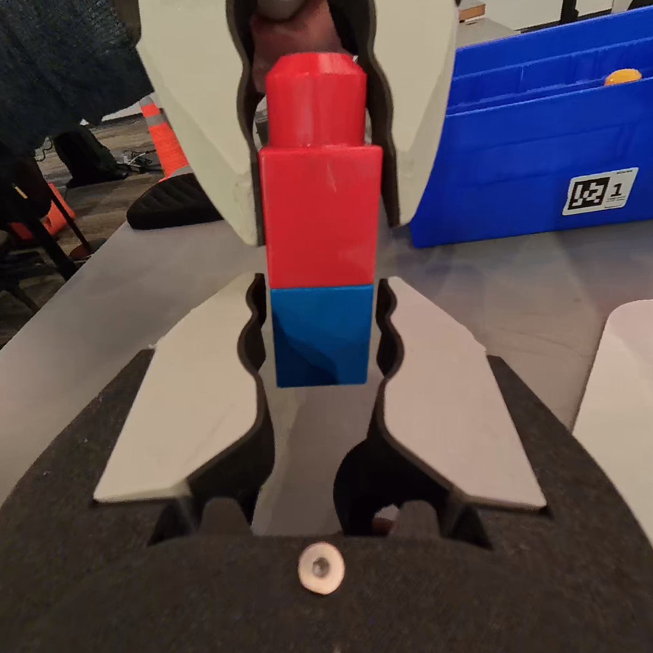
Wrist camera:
Need the closer of the grey table at x=499, y=289 and the red block at x=321, y=212 to the camera.
1: the red block
2: the grey table
1
depth of pixel x=128, y=85
1: 9 in
2: 17 in
1
The blue bin at x=595, y=135 or the blue block at x=321, y=337, which one's closer?
1: the blue bin
2: the blue block
2
If you measured straight from the red block at x=321, y=212 to the blue bin at x=595, y=135 with a ruler, what would you get?
1: 24 in
2: 15 in
3: 9 in
3
From the camera, how far is pixel x=68, y=81?
1: 14 in
2: 9 in
3: 34 in
4: 22 in
2
I'd like to know the distance between the grey table at x=499, y=289 and pixel x=581, y=172.
1: 4 in
2: 1 in
3: 2 in
4: 6 in
1
Is the distance from the camera to pixel x=105, y=30 smaller than the distance from the camera to pixel x=334, y=114?
1: No
2: Yes
1
how far between the blue block at x=321, y=337 and pixel x=470, y=127
1: 8 in
2: 4 in
1
